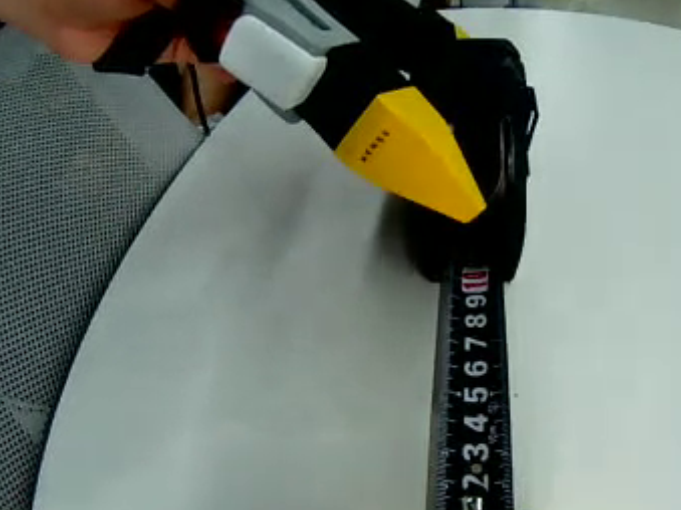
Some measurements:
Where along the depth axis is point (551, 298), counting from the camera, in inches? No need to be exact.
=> 6 inches
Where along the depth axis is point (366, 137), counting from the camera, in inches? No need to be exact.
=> 5 inches
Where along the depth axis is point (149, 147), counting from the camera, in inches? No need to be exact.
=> 12 inches
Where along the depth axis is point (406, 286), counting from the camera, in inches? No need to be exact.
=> 7 inches
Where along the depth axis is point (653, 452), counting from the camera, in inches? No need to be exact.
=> 4 inches
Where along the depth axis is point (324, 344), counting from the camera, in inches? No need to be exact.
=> 7 inches
